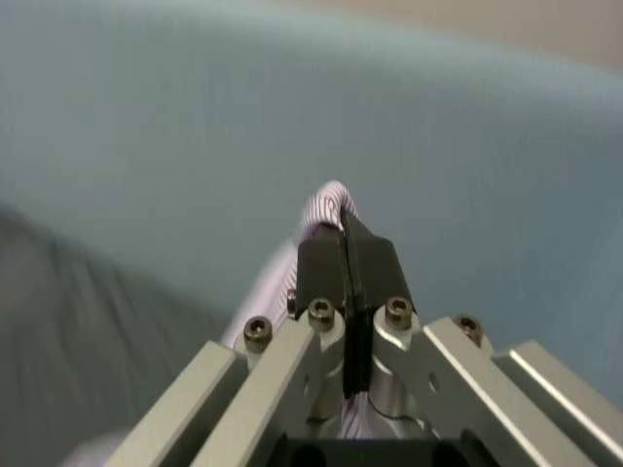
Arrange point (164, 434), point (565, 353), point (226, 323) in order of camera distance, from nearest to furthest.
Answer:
point (164, 434) < point (565, 353) < point (226, 323)

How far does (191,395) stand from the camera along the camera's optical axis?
0.067 metres

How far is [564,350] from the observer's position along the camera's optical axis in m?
0.313

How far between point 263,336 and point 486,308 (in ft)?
1.024

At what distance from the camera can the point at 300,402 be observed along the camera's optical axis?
0.249 ft

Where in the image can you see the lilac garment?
(321, 216)

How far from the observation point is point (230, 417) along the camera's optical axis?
6.2cm

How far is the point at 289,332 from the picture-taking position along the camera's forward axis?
0.264ft

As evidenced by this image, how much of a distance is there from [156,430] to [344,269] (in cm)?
7.0

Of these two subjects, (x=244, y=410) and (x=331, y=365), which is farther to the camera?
(x=331, y=365)

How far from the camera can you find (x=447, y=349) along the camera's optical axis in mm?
73

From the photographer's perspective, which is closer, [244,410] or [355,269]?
[244,410]

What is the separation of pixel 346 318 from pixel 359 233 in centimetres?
3.8

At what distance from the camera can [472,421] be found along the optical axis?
6.6 centimetres

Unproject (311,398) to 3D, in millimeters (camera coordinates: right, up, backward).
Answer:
(1, -32, -82)

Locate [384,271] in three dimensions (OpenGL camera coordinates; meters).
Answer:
(0.026, -0.009, -0.110)

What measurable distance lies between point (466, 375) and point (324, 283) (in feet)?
0.160

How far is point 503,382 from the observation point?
0.064 m
